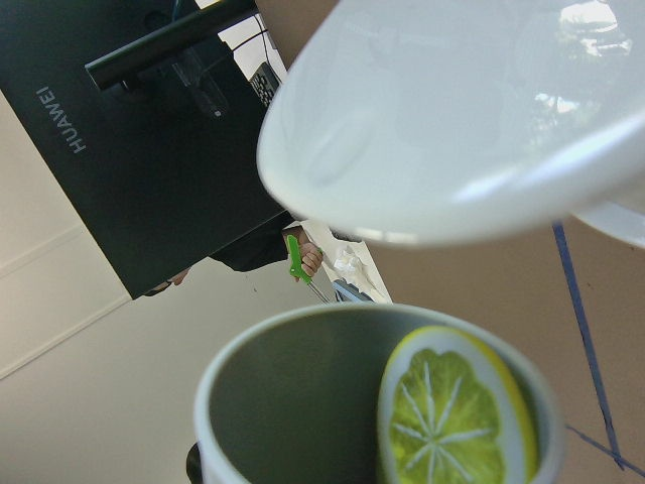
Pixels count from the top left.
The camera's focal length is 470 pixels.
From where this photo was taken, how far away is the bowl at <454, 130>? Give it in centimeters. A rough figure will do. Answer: 9 centimeters
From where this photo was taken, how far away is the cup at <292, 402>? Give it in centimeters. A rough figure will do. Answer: 15 centimeters
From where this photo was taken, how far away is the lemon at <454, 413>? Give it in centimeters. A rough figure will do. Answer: 13 centimeters
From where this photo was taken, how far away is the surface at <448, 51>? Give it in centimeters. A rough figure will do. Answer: 10 centimeters
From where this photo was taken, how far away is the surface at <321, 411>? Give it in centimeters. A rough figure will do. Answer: 15 centimeters
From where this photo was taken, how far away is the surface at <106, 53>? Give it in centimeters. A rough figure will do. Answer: 69 centimeters
